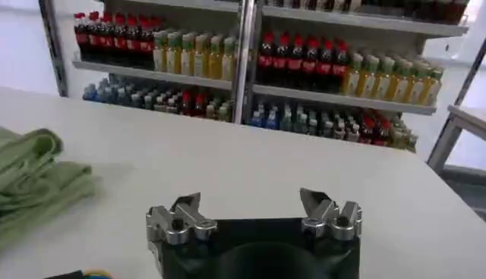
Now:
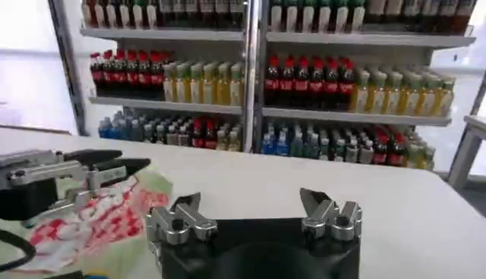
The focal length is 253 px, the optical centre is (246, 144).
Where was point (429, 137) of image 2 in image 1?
[413, 125]
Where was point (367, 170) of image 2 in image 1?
[352, 149]
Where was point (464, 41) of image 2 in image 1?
[457, 30]
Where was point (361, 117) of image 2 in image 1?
[351, 100]
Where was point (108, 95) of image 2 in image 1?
[93, 60]
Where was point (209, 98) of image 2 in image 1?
[199, 71]
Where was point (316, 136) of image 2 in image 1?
[305, 116]
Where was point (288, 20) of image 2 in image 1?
out of view
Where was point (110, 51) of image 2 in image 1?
[96, 13]
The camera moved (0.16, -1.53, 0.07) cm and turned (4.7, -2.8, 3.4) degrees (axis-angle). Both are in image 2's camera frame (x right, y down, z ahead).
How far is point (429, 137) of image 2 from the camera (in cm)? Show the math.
Match in image 1: (413, 125)
Lens distortion: small
With the camera's turn undone = (413, 125) rotated by (-4.7, 2.8, -3.4) degrees = (430, 135)
Shift in y = 135 - 137 = -2 px, too small to triangulate
Estimated depth ~ 165.7 cm
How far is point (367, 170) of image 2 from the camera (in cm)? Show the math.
Match in image 1: (352, 149)
Lens distortion: small
With the camera's turn undone = (352, 149) rotated by (-4.7, 2.8, -3.4) degrees = (368, 163)
Shift in y = 163 - 170 = -7 px, too small to triangulate
Estimated depth ~ 56.4 cm
